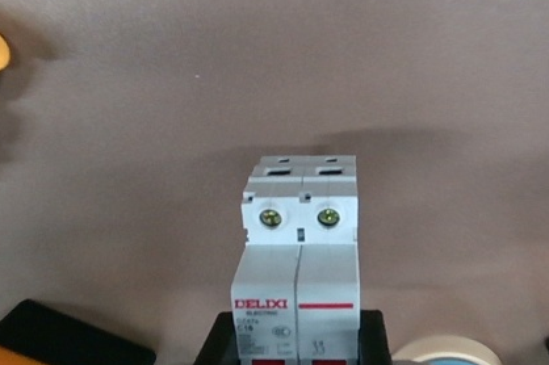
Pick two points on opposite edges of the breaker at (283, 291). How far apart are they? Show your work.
Real size ≈ 3.5 cm
Edge pixels: (231, 292), (359, 291)
Size in pixels = √((359 - 231)² + (292 - 291)²) = 128 px
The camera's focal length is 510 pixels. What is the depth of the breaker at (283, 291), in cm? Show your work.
Distance from the camera = focal length × real size / size in pixels = 510 × 3.5 / 128 = 13.9 cm
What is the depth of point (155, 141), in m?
0.223
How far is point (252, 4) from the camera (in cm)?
19.9
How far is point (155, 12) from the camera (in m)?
0.203
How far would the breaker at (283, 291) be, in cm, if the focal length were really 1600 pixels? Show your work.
Distance from the camera = focal length × real size / size in pixels = 1600 × 3.5 / 128 = 43.8 cm
